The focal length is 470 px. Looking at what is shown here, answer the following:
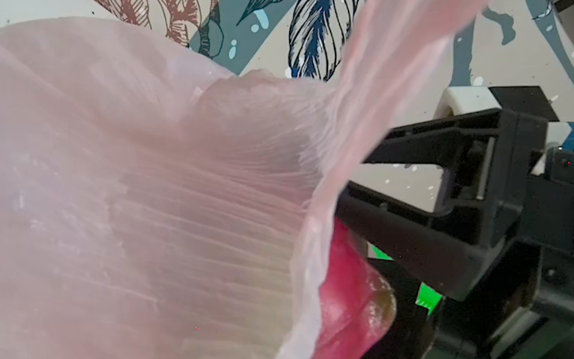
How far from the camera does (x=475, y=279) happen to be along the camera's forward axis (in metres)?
0.15

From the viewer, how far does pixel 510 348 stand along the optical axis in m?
0.16

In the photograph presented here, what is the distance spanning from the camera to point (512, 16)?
0.76 m

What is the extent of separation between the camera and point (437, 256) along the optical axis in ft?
0.49

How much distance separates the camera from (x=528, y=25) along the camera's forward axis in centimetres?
77.6
